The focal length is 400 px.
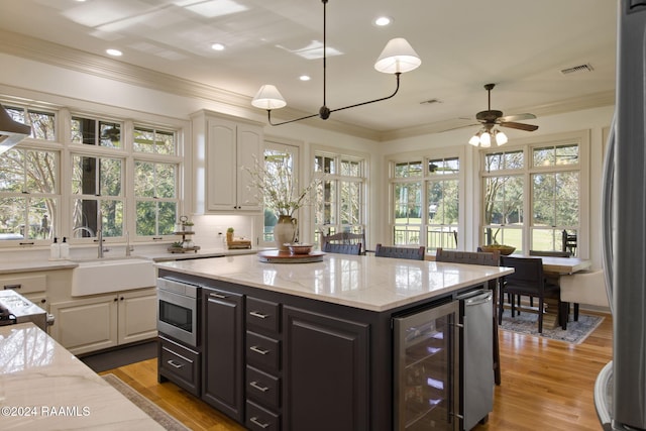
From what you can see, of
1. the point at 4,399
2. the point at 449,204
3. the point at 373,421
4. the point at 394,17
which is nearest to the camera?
the point at 4,399

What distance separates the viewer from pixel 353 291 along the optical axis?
1.89 meters

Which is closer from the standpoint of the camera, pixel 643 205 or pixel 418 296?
pixel 643 205

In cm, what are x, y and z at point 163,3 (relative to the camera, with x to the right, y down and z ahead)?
(-123, -164, 305)

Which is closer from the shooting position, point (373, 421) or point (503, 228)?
point (373, 421)

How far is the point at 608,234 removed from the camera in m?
0.69

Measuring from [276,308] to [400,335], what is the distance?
2.32 feet

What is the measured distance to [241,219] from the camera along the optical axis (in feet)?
18.0

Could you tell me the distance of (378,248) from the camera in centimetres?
360

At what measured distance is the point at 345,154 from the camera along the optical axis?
7.11m

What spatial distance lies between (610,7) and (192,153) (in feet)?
14.3

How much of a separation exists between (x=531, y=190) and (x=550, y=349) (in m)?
2.95

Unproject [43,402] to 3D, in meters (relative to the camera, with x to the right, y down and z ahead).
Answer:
(-0.59, 0.39, 0.83)

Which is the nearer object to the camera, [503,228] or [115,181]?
[115,181]

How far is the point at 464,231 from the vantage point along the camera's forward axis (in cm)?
664

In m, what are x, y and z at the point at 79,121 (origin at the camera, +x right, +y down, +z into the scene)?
(-2.57, -0.99, 4.16)

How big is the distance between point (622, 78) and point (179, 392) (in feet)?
10.3

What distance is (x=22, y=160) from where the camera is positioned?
3.82 m

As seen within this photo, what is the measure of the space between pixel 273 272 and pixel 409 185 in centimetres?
539

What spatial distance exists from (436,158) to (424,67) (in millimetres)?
2984

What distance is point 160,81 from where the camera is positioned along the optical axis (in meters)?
4.60

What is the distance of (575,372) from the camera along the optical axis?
3.24 metres

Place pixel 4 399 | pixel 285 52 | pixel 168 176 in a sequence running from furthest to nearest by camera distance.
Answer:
pixel 168 176
pixel 285 52
pixel 4 399
